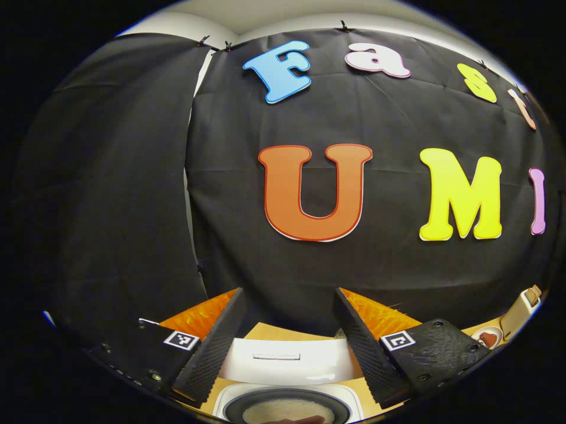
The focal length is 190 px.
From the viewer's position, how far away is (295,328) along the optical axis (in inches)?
20.25

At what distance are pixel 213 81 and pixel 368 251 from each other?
2.858 feet

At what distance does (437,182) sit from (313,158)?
343mm

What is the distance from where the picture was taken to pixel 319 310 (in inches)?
19.13

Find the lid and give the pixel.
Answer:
(285,361)

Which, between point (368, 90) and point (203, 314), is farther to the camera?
point (368, 90)

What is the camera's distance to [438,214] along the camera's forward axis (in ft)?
1.198

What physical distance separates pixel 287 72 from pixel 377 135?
0.385 m

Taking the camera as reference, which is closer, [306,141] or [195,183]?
[306,141]

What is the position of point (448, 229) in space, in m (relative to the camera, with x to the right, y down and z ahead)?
(0.438, 0.051, 0.356)

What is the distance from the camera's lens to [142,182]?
426mm

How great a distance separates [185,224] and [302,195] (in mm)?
378

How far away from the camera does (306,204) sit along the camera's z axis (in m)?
0.488

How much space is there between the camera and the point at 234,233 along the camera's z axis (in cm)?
54.5

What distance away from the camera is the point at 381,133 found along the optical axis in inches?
15.94

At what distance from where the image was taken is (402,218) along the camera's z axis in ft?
1.334

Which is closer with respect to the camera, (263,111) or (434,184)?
(434,184)

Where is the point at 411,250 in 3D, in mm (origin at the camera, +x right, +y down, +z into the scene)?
(336, 115, 400)
